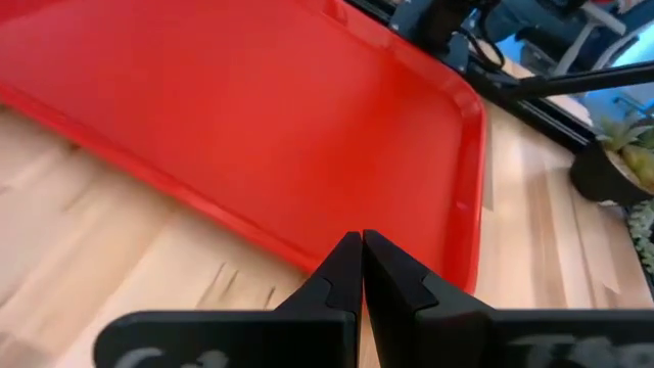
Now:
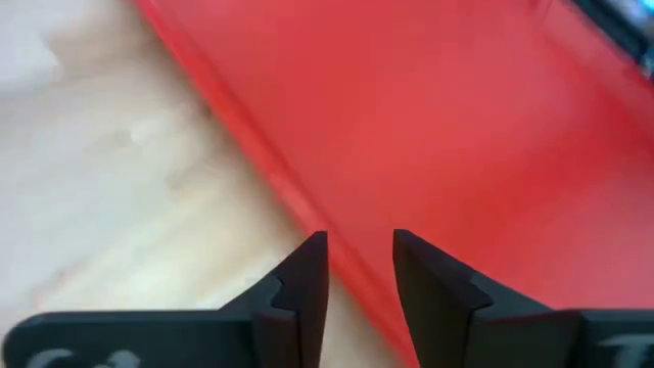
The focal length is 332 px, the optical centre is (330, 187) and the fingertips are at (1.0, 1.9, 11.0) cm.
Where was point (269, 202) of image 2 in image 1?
[154, 199]
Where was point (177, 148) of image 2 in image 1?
[60, 183]
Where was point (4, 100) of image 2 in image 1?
out of view
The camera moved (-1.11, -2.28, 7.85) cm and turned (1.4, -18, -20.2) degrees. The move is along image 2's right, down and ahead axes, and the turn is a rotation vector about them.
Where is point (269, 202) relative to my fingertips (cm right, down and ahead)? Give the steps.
Match in image 1: (154, 199)
Lens distortion: small
Corrected for the turn = (154, 199) rotated by (-1.4, 18, 20.2) degrees = (275, 167)
Parallax in y = 167 - 202 = -35 px
Pixels from centre = 167 - 187 = -20 px
Depth = (focal length * move down - pixels from centre * move ahead) / parallax = (332 * (-2.28) - (-20) * 7.85) / (-35) = (-756.96 - (-157)) / (-35) = -599.96 / (-35) = 17.1 cm
Right of the camera = (x - centre x) * depth / focal length = (269 - 330) * 17.1 / 332 = -3.1 cm
Down from the camera = (y - centre y) * depth / focal length = (202 - 187) * 17.1 / 332 = 0.8 cm
Offset = (right, down, depth) - fingertips = (-3.1, 0.8, 17.1) - (1.0, 1.9, 11.0) = (-4.1, -1.1, 6.1) cm
Between the fingers? no
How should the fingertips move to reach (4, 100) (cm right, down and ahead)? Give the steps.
Match in image 1: out of view, so can't triangulate
Depth by eye ≈ 15.1 cm
Right of the camera ≈ -15.0 cm
Down from the camera ≈ -4.0 cm
Offset = (right, down, depth) - fingertips = (-15.0, -4.0, 15.1) - (1.0, 1.9, 11.0) = (-16.0, -5.9, 4.1) cm
Between the fingers? no
